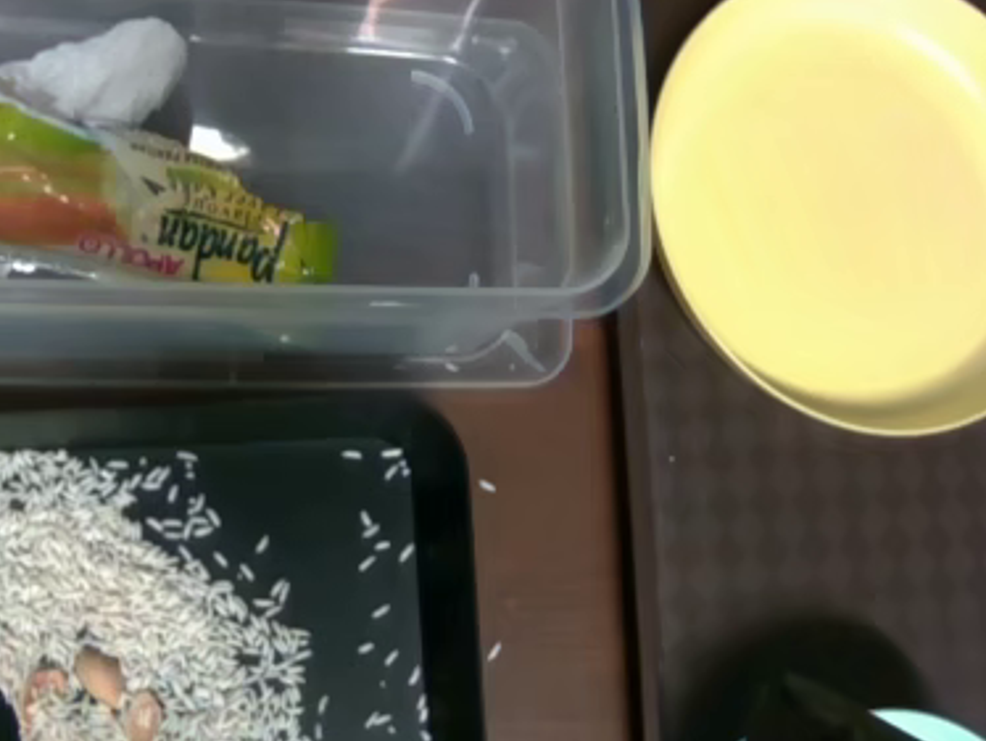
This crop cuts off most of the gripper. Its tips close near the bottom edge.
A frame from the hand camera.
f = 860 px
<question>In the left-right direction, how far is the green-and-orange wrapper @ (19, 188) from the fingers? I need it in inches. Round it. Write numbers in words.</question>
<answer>left: four inches</answer>
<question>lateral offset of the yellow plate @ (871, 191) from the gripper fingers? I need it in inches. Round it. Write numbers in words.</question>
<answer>right: eight inches</answer>
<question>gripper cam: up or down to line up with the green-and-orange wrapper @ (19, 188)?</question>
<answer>up</answer>
